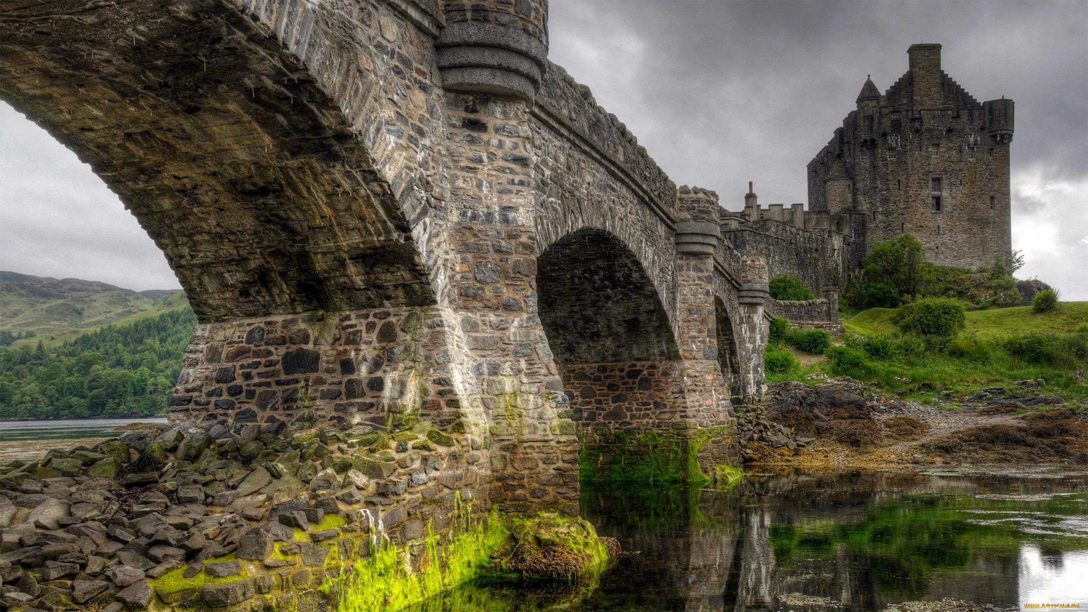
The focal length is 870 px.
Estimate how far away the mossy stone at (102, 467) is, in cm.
605.1
